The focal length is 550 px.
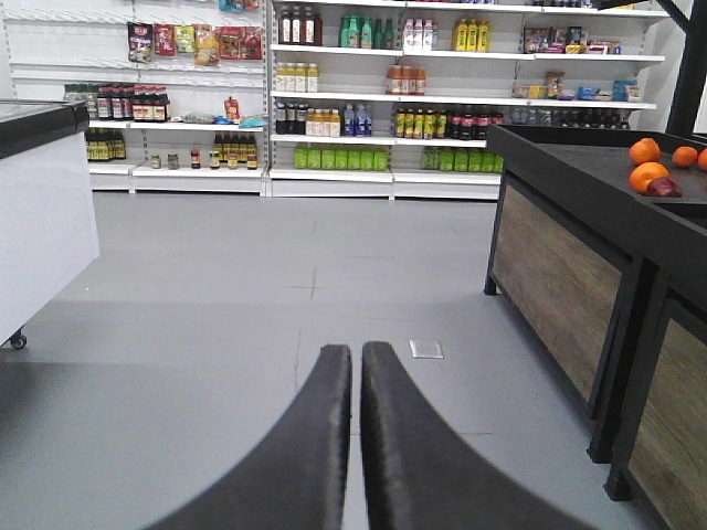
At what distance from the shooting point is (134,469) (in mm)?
1404

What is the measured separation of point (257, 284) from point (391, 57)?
2.291 m

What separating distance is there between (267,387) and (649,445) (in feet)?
3.519

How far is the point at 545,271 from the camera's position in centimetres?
183.4

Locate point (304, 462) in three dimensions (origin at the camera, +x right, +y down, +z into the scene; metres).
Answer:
(-0.006, 0.029, 0.073)

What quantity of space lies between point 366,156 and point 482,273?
1.637 metres

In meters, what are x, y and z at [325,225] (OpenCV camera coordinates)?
(-0.152, -0.127, 3.353)

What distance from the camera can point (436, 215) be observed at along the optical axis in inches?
143.28

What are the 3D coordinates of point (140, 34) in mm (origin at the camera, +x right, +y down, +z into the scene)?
(-1453, -1477, 3843)

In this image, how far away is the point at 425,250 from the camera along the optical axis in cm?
302.2

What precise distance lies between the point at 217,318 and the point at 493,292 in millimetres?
1227

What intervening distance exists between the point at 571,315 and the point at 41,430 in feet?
5.080

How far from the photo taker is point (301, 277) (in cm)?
260.3

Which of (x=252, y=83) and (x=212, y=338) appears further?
(x=252, y=83)

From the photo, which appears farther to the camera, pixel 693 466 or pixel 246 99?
pixel 246 99

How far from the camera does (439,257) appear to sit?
2.903 m

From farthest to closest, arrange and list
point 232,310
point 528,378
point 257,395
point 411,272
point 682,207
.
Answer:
point 411,272, point 232,310, point 528,378, point 257,395, point 682,207

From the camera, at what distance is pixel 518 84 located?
4.103m

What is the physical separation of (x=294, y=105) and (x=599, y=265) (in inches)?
114.55

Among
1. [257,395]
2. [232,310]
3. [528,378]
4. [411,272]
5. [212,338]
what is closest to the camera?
[257,395]

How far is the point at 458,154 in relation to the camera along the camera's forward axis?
409.9 cm

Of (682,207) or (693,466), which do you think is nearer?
(693,466)

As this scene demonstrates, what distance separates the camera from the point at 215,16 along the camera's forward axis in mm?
3898
